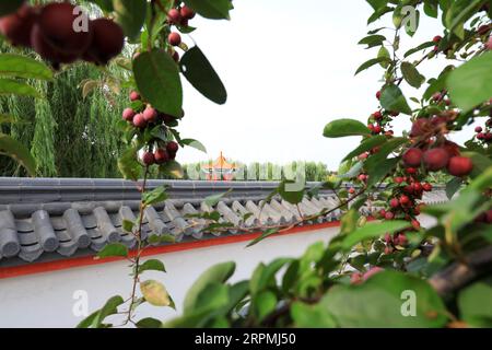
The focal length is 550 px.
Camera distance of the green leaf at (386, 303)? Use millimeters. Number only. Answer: 291
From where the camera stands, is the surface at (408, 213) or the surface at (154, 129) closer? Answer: surface at (154, 129)
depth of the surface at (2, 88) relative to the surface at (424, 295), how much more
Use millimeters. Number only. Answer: 210
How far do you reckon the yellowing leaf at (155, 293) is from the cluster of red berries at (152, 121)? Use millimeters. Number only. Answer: 224
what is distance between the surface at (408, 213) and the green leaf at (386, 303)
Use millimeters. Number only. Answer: 603
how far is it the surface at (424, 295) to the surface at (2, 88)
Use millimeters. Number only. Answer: 414
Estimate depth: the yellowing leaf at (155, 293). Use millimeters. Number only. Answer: 694
